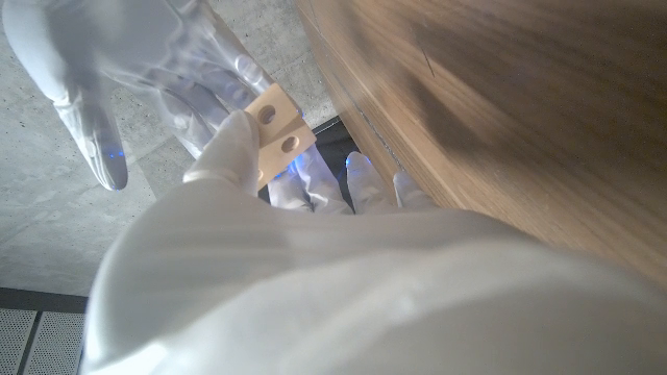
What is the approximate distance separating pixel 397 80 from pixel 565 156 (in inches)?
6.33

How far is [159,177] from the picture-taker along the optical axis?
0.831m

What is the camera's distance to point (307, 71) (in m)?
0.747

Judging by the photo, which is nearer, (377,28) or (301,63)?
(377,28)

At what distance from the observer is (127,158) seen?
0.743 metres

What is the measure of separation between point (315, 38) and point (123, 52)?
476 millimetres

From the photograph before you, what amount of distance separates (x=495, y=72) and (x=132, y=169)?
3.239 ft

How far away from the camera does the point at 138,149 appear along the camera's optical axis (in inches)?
28.87

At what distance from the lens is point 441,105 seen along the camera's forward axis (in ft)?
0.588

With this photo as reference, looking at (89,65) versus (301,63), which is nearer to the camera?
(89,65)

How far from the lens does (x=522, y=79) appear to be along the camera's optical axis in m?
0.105

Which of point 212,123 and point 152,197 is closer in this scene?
point 212,123

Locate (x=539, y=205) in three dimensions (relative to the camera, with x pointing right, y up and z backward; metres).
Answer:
(0.119, -0.006, -0.131)

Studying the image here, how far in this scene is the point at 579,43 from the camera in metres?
0.079

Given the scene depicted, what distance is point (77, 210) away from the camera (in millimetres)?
809

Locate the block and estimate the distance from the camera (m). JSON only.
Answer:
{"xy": [278, 127], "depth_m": 0.131}

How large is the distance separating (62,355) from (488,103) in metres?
1.682

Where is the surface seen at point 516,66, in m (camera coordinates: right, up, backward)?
(0.085, 0.053, -0.105)
